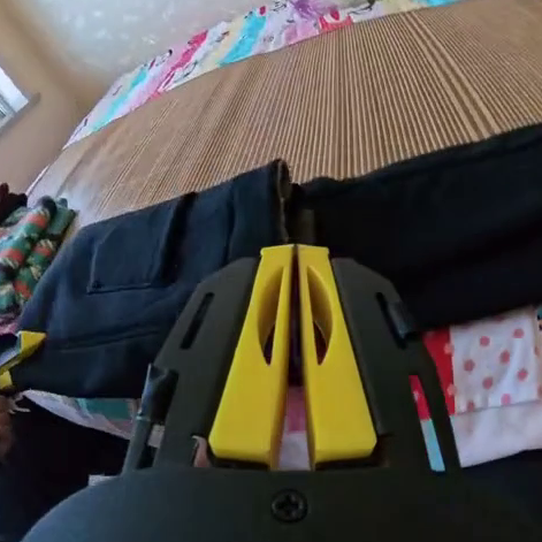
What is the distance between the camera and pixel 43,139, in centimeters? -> It's about 138.6 cm away.
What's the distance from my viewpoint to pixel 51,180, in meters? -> Close to 0.871 m.
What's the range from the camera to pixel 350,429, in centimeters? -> Depth: 6.2 cm.
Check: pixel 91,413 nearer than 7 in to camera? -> no
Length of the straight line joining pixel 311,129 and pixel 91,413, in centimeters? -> Close to 42.5 cm.
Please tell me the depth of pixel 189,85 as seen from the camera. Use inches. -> It's roughly 29.8 in from the lens.
